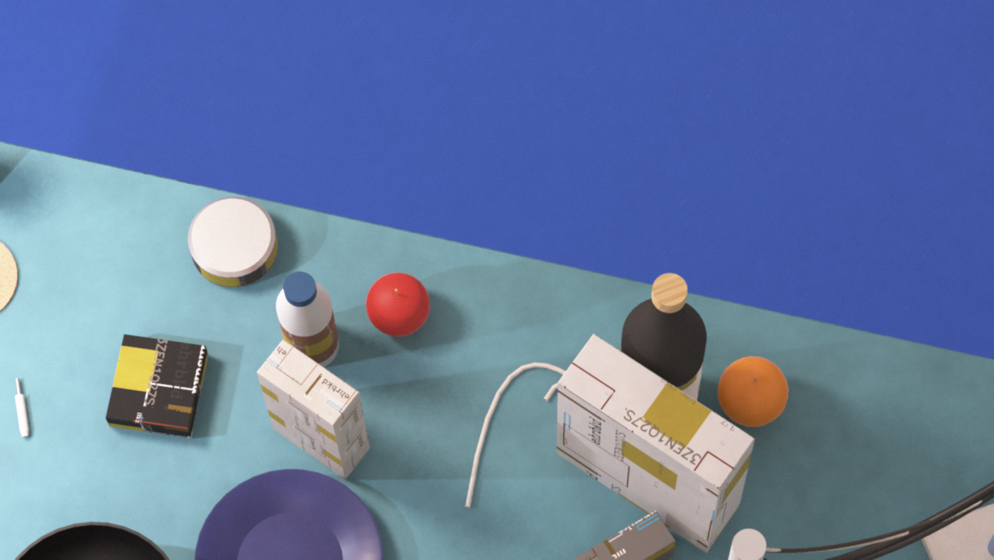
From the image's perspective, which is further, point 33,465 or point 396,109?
point 396,109

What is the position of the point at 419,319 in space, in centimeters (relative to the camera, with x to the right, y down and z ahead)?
(-7.4, 3.8, 260.7)

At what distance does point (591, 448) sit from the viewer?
98.76 inches

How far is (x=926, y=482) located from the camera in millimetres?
2580

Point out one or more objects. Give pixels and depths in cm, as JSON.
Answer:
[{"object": "plug", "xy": [21, 411], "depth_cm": 261.1}, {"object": "bottle", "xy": [307, 318], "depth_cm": 252.0}]

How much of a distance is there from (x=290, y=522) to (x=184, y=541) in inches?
3.98

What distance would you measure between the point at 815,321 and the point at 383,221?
101.6 cm

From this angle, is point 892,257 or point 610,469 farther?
point 892,257

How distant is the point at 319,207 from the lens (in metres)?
3.551

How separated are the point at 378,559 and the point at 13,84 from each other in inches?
51.66

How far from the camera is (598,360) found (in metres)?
2.413

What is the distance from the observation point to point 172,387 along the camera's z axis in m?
2.598

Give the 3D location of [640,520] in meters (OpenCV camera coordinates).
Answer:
(0.133, 0.222, 2.520)

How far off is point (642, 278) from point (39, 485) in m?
1.124

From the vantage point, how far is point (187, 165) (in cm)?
357.5

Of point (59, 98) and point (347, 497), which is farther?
point (59, 98)

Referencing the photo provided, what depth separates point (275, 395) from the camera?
2.488 meters

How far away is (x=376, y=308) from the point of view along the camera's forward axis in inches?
102.42
